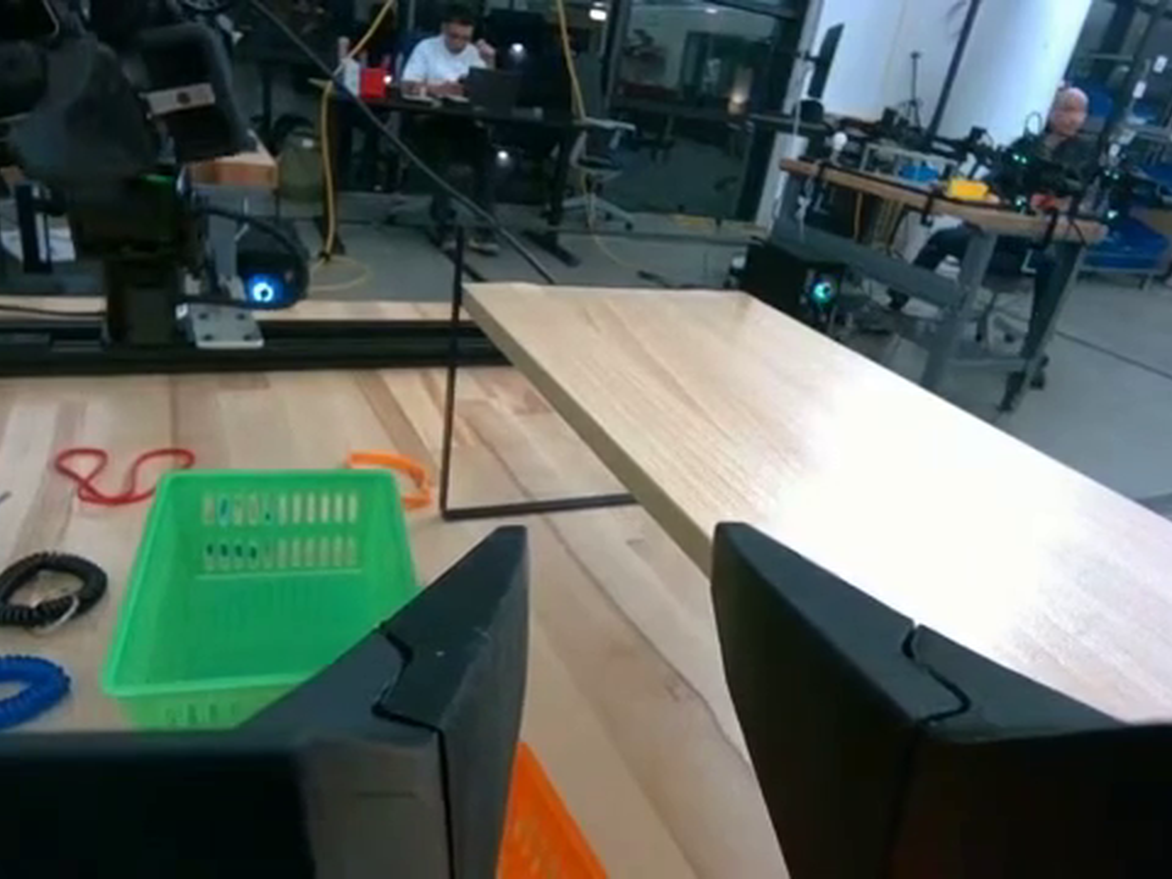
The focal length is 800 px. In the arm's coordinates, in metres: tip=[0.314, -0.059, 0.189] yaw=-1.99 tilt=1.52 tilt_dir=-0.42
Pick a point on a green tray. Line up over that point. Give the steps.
Green tray: at (269, 570)
Where the gripper would land: below the picture
Offset right in the picture ≈ -0.145 m
Offset up in the picture ≈ 0.259 m
Picture right, in the arm's axes = (cos(yaw), sin(yaw)) = (cos(-1.99), sin(-1.99)) = (-0.407, -0.913)
Picture up, in the arm's axes = (-sin(yaw), cos(yaw)) = (0.913, -0.407)
Move = offset right * picture right + offset up * picture up = -0.145 * (-0.407, -0.913) + 0.259 * (0.913, -0.407) = (0.295, 0.027) m
Goal = tip + move = (0.314, -0.059) + (0.295, 0.027) = (0.609, -0.032) m
Length of the move = sqrt(0.295^2 + 0.027^2) = 0.296 m
Lined up already (within 0.02 m)? 0.296 >= 0.02, so no
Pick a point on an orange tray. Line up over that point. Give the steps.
Orange tray: at (535, 821)
Where the gripper would land: below the picture
Offset right in the picture ≈ -0.003 m
Offset up in the picture ≈ 0.092 m
Picture right, in the arm's axes = (cos(yaw), sin(yaw)) = (cos(-1.99), sin(-1.99)) = (-0.407, -0.913)
Picture up, in the arm's axes = (-sin(yaw), cos(yaw)) = (0.913, -0.407)
Move = offset right * picture right + offset up * picture up = -0.003 * (-0.407, -0.913) + 0.092 * (0.913, -0.407) = (0.085, -0.035) m
Goal = tip + move = (0.314, -0.059) + (0.085, -0.035) = (0.399, -0.094) m
Length of the move = sqrt(0.085^2 + (-0.035)^2) = 0.092 m
Lined up already (within 0.02 m)? 0.092 >= 0.02, so no
